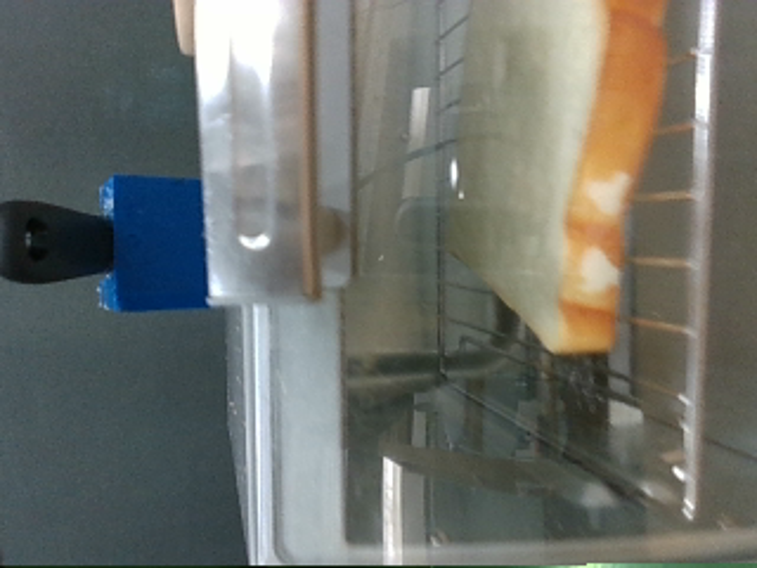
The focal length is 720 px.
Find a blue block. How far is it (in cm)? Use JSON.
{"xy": [159, 273], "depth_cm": 26.6}
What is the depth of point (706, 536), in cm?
19.5
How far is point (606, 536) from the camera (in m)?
0.195
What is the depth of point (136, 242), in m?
0.262
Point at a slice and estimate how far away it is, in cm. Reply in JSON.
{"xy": [564, 81], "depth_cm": 20.3}
